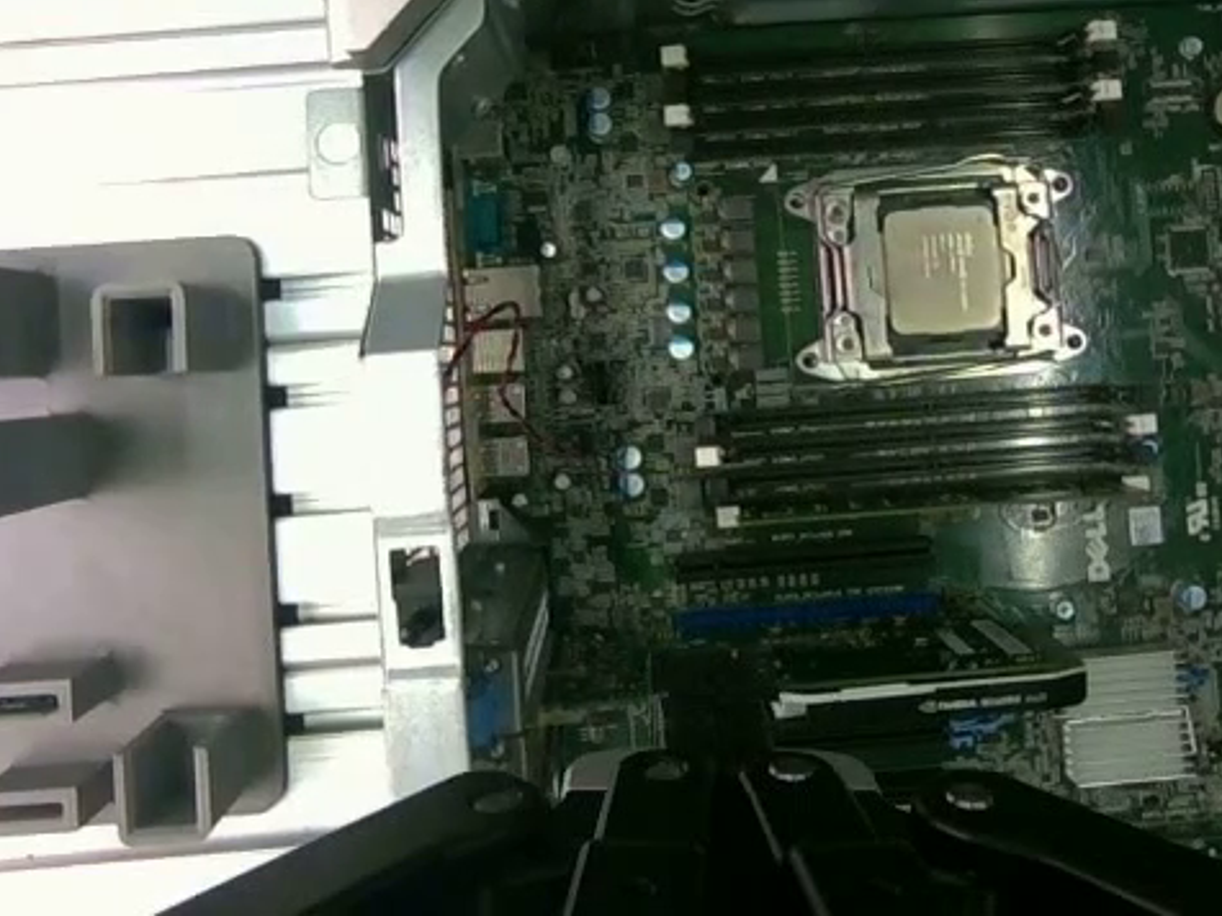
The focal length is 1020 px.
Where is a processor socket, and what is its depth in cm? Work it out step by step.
Position in the image: (937, 253)
Endpoints: (820, 280), (1056, 261)
Span in pixels = sqrt((1056 - 820)^2 + (280 - 261)^2) = 237 px
True span: about 8.4 cm
Distance = focal length * true span / span in pixels = 1020 * 8.4 / 237 = 36.2 cm
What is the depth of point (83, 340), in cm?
36.7
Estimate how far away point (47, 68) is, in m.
0.375
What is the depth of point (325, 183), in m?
0.222
